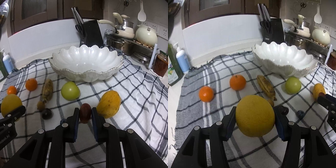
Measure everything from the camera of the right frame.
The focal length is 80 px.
Of the large yellow citrus at (255,116) and the blueberry at (300,113), which is a longer way from the camera?
Answer: the blueberry
Give me the depth of the spotted banana at (266,86). Roughly is fine.
Answer: 20 centimeters
Hey, which is nearer the camera, the green apple at (292,85) or point (313,65)?
Answer: the green apple at (292,85)
Could you estimate how much farther point (226,58) is from the camera than point (208,84)? Roughly is fine.
Answer: 13 centimeters
